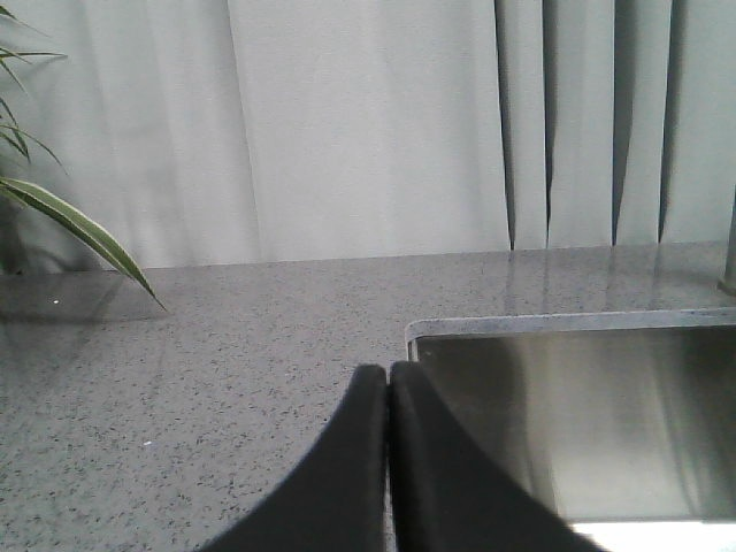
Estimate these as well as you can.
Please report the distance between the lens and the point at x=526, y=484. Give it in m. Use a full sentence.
Looking through the camera, the point at x=526, y=484 is about 0.412 m away.

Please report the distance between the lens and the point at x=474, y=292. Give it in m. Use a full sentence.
The estimated depth of the point at x=474, y=292 from the camera is 0.519 m.

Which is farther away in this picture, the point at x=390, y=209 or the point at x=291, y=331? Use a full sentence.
Comparing the point at x=390, y=209 with the point at x=291, y=331, the object at greater depth is the point at x=390, y=209.

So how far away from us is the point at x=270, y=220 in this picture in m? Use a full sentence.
From the viewpoint of this photo, the point at x=270, y=220 is 0.625 m away.

